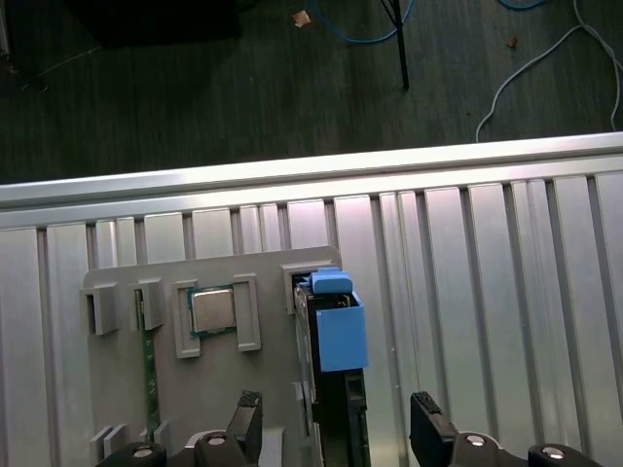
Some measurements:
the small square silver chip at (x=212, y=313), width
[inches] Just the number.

1.2

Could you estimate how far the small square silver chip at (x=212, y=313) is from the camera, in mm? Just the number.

298

